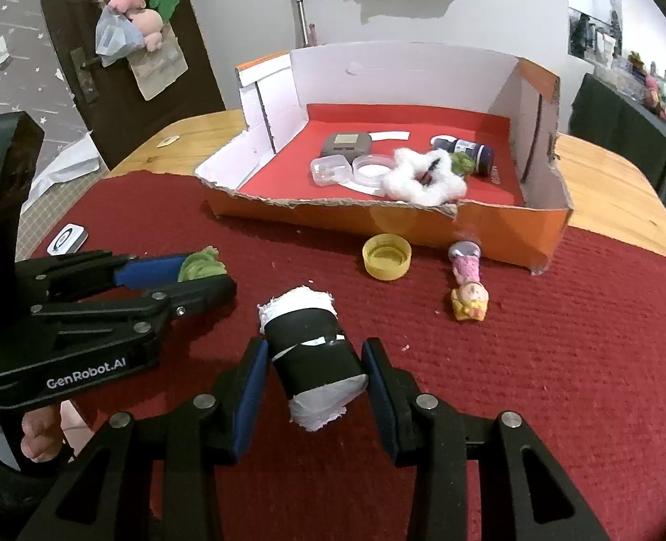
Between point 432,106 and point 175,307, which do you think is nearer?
point 175,307

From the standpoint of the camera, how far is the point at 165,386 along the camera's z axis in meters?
0.15

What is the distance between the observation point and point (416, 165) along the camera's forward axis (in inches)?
8.30

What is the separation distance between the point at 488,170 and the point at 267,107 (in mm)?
236

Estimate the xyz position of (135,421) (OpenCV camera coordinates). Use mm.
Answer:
(-55, 43, 60)

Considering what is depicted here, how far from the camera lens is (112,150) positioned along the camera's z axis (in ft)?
2.88

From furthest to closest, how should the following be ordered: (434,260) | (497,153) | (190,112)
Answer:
1. (190,112)
2. (497,153)
3. (434,260)

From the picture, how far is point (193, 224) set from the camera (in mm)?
251

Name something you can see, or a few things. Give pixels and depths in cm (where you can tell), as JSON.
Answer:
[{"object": "small doll", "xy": [468, 284], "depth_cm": 14.8}, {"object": "yellow cap", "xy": [387, 256], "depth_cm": 18.6}, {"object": "round clear lid", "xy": [373, 169]}, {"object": "red cloth", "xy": [527, 372], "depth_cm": 12.6}, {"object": "clear tub", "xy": [328, 170]}, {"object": "grey case", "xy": [346, 145], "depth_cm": 26.1}]

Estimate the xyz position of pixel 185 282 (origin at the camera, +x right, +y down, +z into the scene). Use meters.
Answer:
(-0.073, 0.006, 0.132)

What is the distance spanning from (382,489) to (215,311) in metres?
0.15

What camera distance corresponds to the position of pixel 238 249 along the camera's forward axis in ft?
0.71

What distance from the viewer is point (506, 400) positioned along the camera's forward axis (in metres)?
0.12

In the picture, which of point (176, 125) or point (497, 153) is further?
point (176, 125)

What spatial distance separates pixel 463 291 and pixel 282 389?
0.361 feet

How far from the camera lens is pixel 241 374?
0.09 metres

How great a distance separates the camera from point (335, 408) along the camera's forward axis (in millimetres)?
101

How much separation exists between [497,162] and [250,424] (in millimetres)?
300
